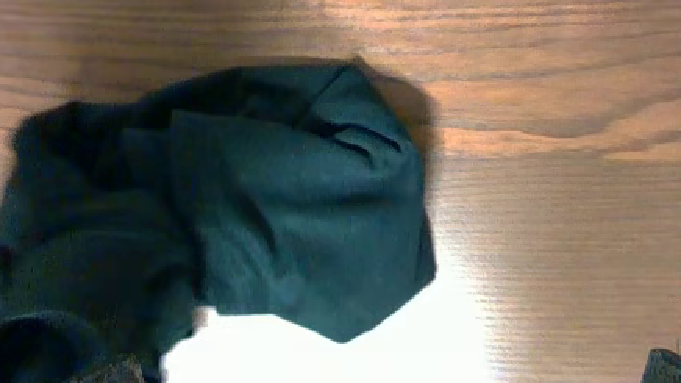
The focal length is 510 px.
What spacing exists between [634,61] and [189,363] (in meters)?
0.350

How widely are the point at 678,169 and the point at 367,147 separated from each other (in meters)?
0.187

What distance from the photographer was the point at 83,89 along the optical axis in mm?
346

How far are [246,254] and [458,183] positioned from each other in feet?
0.449

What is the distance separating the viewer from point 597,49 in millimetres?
284

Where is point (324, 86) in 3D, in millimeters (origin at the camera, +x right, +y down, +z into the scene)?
(-9, -62, 306)

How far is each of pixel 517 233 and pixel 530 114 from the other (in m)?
0.074

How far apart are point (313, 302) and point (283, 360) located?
0.067m

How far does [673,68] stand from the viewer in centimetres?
27.7

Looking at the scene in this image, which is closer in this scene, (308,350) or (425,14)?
(425,14)

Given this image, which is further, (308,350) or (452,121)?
(308,350)

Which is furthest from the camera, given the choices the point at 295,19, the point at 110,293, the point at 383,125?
the point at 295,19

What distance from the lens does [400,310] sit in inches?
13.02

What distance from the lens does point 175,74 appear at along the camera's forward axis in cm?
33.3

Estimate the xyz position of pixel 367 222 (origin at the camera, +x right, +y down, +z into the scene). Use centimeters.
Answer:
(1.6, 1.8, 29.6)

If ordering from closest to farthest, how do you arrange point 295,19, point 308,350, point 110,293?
1. point 110,293
2. point 295,19
3. point 308,350

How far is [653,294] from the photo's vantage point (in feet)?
0.981

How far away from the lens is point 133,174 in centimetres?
32.1

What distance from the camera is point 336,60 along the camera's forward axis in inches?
12.32

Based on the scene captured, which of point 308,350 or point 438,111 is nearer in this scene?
point 438,111

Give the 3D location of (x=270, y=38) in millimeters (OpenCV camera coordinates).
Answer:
(-42, -94, 318)

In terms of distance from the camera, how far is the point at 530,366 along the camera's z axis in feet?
1.053

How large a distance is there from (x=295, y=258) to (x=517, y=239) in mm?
138
